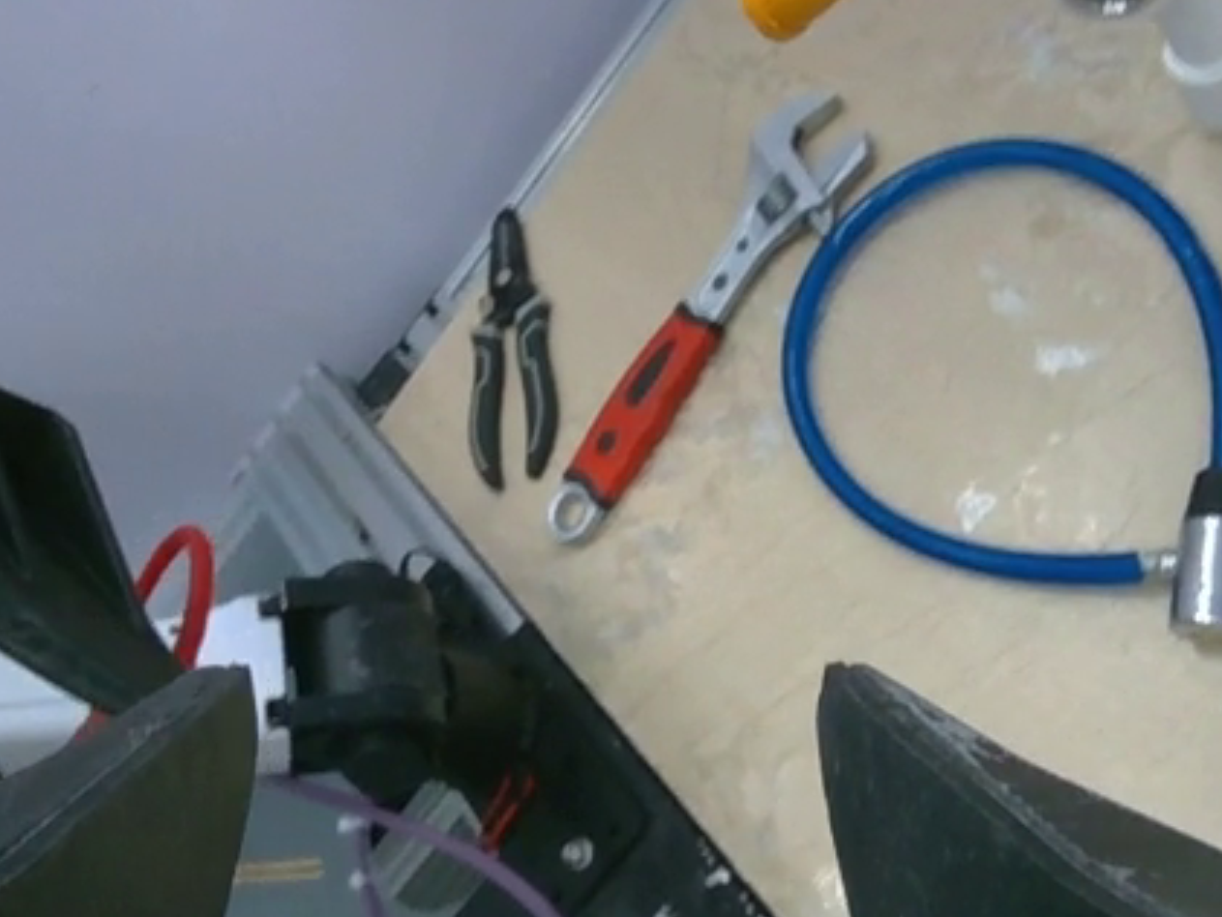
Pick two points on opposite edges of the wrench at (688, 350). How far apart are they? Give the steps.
Actual size ≈ 25.3 cm
Endpoints: (572, 541), (840, 102)
Apparent size = √((840 − 572)² + (541 − 102)²) = 514 px
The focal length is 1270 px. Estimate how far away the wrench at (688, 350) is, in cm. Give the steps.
Depth = focal length × actual size ÷ apparent size = 1270 × 25.3 ÷ 514 = 62.5 cm
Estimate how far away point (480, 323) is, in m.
0.73
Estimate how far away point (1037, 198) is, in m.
0.54
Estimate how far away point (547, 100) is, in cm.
78.7
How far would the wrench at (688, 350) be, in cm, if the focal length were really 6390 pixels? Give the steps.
Depth = focal length × actual size ÷ apparent size = 6390 × 25.3 ÷ 514 = 314.5 cm
